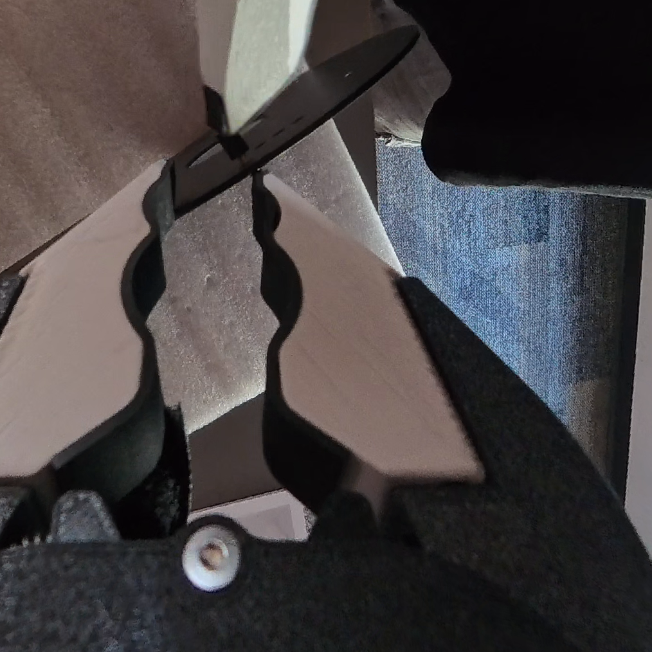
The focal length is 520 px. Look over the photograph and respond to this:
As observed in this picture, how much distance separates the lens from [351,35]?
27.1 centimetres

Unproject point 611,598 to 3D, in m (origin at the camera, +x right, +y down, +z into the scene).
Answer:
(0.027, 0.026, 0.066)

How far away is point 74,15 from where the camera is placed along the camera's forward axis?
0.707ft

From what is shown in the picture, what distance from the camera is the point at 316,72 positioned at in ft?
0.597

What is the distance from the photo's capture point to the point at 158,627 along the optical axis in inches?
2.00

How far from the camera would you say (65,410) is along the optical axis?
6.8 centimetres

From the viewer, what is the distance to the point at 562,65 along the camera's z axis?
33.6cm

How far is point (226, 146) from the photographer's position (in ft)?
0.424

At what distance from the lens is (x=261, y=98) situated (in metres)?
0.102

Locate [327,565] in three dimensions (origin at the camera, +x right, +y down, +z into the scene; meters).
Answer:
(-0.001, 0.022, 0.058)

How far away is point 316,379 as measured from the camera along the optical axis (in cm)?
7.9

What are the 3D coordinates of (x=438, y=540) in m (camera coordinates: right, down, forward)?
(0.011, 0.022, 0.066)
